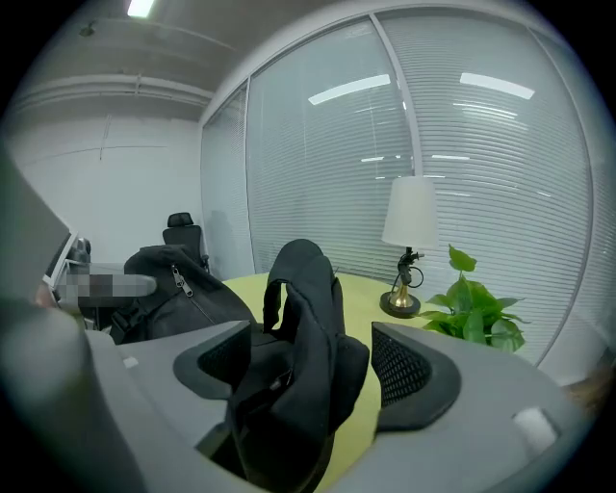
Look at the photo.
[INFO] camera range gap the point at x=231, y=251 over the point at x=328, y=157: 68.9 cm
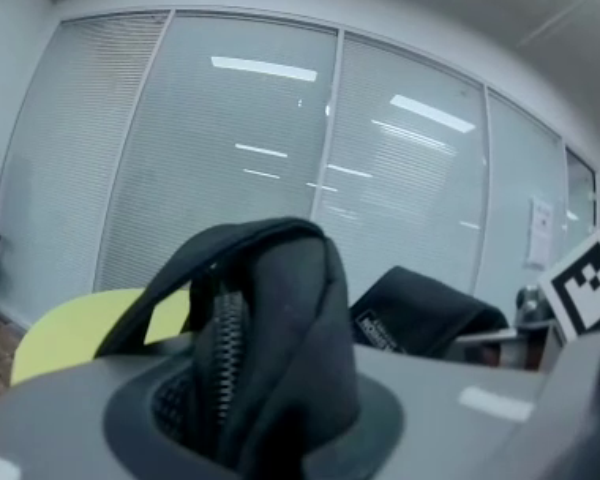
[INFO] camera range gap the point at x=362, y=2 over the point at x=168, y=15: 23.1 cm
